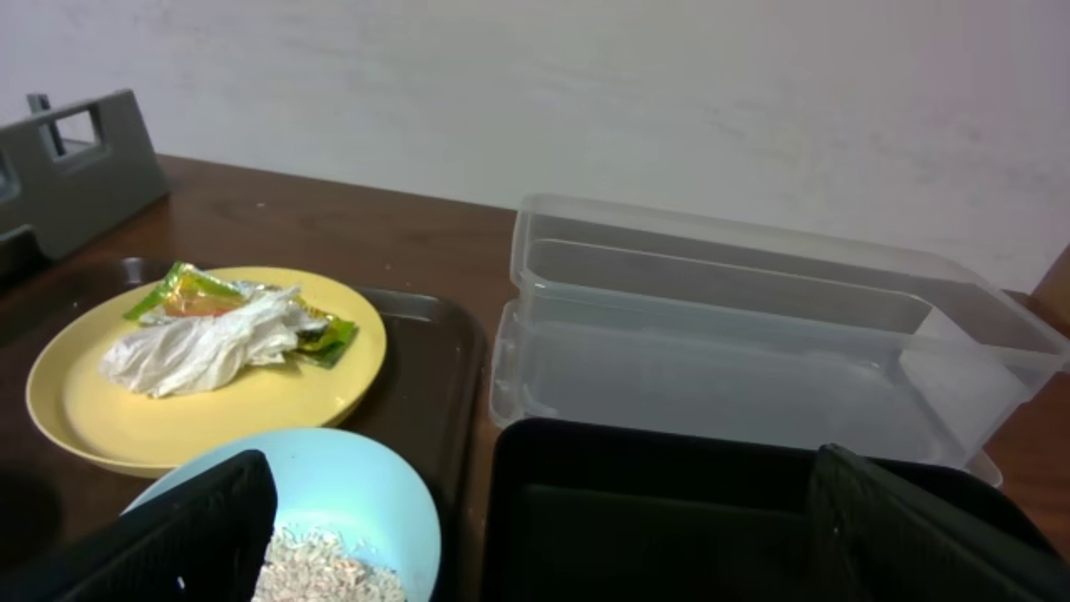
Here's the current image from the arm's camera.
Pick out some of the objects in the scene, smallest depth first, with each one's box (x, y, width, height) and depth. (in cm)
light blue bowl: [127, 428, 314, 174], 24.7 cm
black plastic bin: [483, 420, 574, 182], 28.2 cm
clear plastic container: [490, 196, 580, 272], 28.3 cm
yellow plate: [27, 268, 359, 209], 28.6 cm
crumpled white tissue: [99, 286, 225, 112], 30.9 cm
brown serving tray: [0, 258, 485, 314], 33.4 cm
green snack wrapper: [124, 263, 234, 105], 36.0 cm

